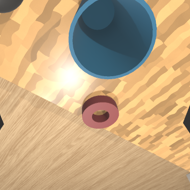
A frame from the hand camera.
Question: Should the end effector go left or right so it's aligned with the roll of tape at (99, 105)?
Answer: From what I can see, right.

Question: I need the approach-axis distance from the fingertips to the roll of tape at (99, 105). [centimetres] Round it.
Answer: 16 centimetres forward.

